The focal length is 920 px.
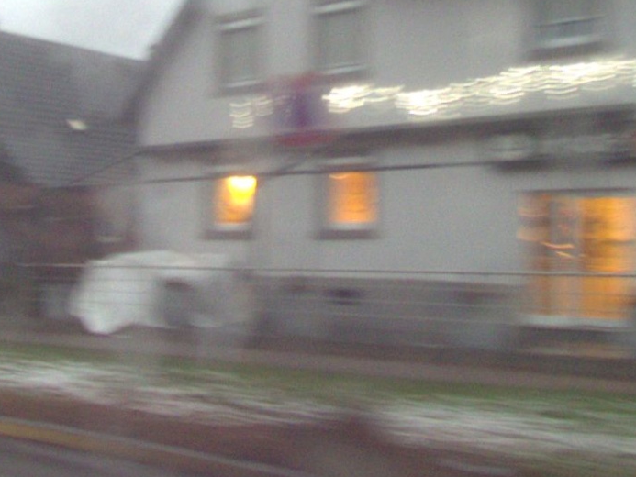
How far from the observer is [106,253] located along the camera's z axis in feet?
64.1

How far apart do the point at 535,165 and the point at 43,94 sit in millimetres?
19420

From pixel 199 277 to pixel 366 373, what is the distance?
20.5 feet

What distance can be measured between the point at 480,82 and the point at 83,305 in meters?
7.92

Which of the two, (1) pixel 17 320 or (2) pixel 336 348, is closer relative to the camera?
(2) pixel 336 348

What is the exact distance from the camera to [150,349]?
43.0ft

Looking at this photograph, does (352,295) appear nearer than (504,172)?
No

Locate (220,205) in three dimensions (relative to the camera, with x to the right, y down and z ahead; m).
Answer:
(-2.03, -0.66, 18.82)

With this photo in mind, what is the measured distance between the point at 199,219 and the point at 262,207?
1.57 metres

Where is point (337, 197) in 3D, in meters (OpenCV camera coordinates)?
(0.32, -0.74, 17.41)

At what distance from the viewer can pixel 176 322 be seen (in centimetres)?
1576

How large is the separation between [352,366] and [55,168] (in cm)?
1732

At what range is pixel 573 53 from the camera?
49.6ft

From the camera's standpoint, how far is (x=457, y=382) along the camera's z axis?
10010 mm

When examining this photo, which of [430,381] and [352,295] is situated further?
[352,295]

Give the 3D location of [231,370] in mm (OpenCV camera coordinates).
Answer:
(-997, 1464, 10417)

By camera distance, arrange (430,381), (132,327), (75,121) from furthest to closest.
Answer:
(75,121) → (132,327) → (430,381)

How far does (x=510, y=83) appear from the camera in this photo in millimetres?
15614

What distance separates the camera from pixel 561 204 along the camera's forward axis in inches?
598

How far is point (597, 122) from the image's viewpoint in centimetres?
1481

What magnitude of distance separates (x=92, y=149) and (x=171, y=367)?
63.8 ft

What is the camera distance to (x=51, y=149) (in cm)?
2731

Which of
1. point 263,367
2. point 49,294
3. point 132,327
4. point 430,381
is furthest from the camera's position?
point 49,294
